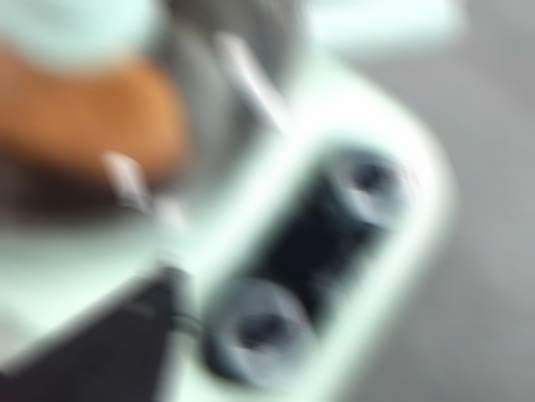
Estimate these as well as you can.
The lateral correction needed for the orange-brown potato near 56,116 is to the left.
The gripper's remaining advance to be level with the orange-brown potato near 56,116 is 4.9 inches.
